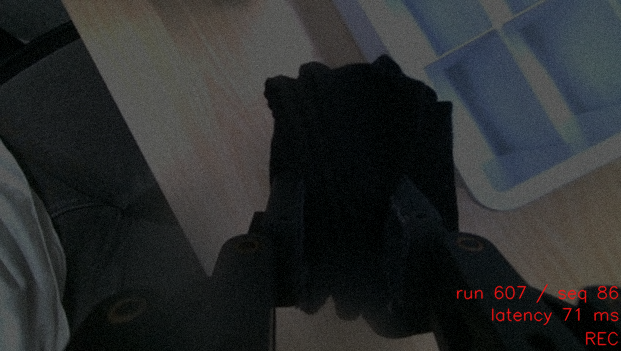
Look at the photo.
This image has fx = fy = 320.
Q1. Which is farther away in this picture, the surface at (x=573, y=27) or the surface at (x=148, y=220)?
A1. the surface at (x=148, y=220)

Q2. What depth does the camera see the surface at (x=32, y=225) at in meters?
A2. approx. 0.276m

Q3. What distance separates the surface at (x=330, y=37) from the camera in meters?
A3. approx. 0.235m

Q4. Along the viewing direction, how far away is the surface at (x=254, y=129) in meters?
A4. approx. 0.237m

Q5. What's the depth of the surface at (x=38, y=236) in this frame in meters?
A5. approx. 0.277m

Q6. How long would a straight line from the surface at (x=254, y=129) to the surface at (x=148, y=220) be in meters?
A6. approx. 0.235m

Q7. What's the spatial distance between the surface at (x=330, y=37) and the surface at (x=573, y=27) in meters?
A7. approx. 0.154m

